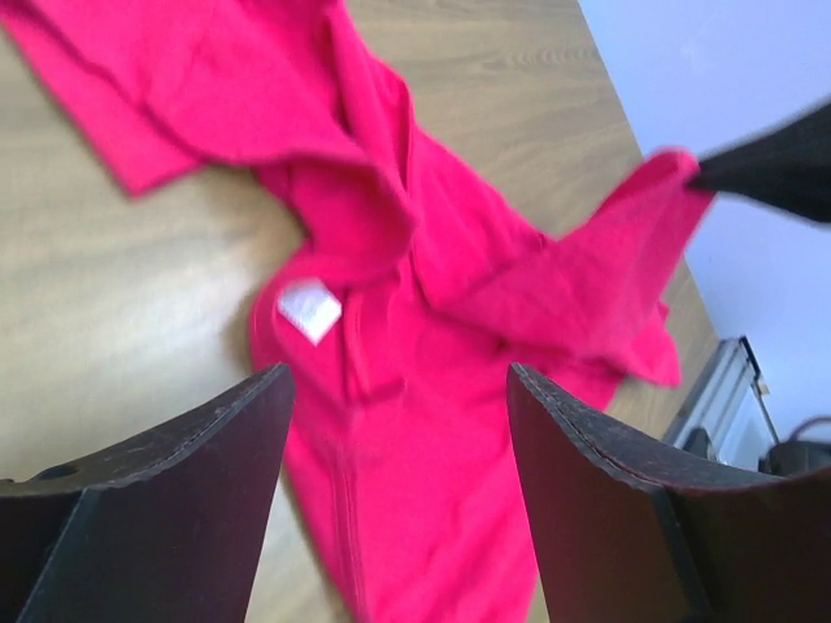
Find the left/right offset of the fabric at x=451, y=288 relative to the tips of the gripper. Round it.
Answer: 3 cm to the right
Along the approach direction, how far must the gripper still advance to reach the fabric at x=451, y=288? Round it.
Answer: 14 cm
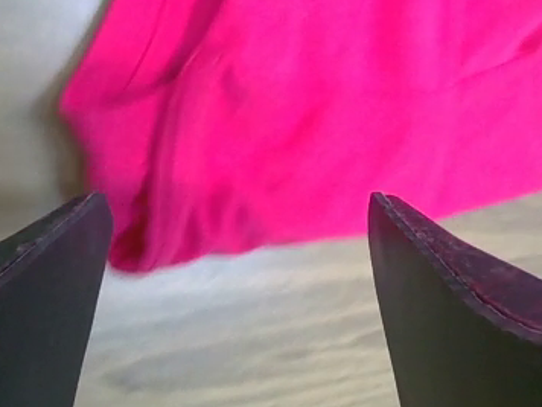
Find the left/right offset of the cloth at x=512, y=22 relative to the tips of the gripper. Round it.
Answer: 12 cm to the right
Along the approach direction, how far must the gripper still advance to reach the cloth at x=512, y=22? Round it.
Answer: 13 cm
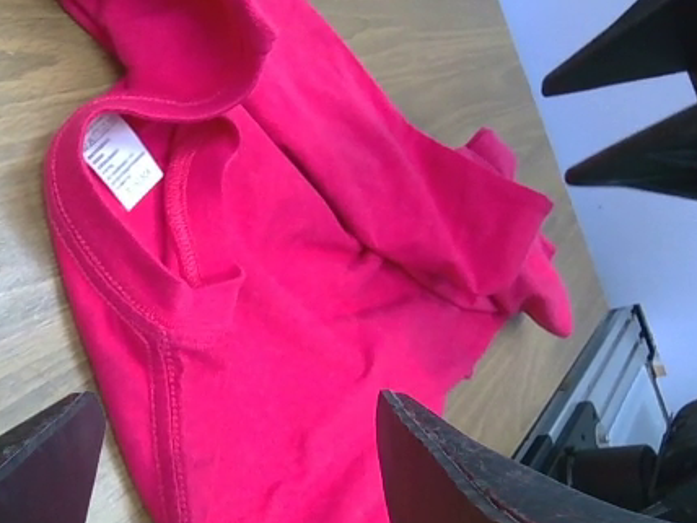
Find the left/right offset of the fabric at x=318, y=256 relative to the tips of the gripper. Round it.
Answer: 4 cm to the right
Along the approach direction, how far must the gripper still advance to reach the fabric at x=318, y=256? Round it.
Answer: 16 cm
